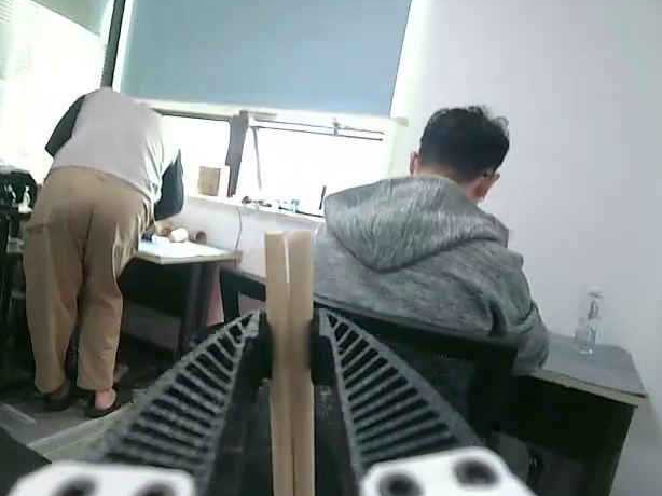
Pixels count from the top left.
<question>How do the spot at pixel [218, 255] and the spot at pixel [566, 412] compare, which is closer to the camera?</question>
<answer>The spot at pixel [566, 412].</answer>
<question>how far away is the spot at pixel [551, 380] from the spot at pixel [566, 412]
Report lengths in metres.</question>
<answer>Roughly 0.14 meters.</answer>
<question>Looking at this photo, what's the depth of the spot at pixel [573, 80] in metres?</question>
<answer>Roughly 1.69 meters.</answer>
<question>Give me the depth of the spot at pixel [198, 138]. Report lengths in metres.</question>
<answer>Roughly 2.55 meters.</answer>
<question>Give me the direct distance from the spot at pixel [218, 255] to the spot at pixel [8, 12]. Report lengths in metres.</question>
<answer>Roughly 1.64 meters.</answer>
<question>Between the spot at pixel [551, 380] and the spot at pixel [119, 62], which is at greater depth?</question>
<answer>The spot at pixel [119, 62].</answer>
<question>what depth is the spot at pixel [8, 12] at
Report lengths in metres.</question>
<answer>Roughly 2.39 meters.</answer>
